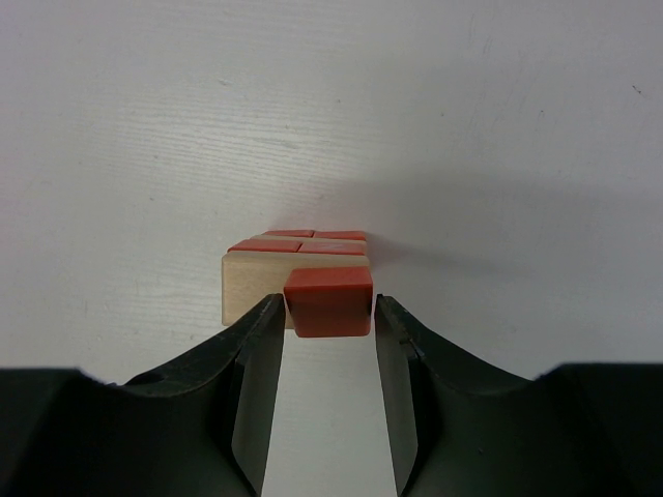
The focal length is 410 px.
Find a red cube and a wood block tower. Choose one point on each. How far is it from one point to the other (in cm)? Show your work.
Red cube: pixel (328, 292), depth ≈ 13.8 cm
Wood block tower: pixel (251, 281), depth ≈ 16.0 cm
Gap in the image plane ≈ 3.0 cm
Depth gap = 16.0 - 13.8 = 2.2 cm
Straight-line distance = √(gap in the image plane² + depth gap²) = √(3.0² + 2.2²) = 3.7 cm
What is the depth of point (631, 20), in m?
0.22
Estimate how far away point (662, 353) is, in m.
0.25
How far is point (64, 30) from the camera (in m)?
0.23
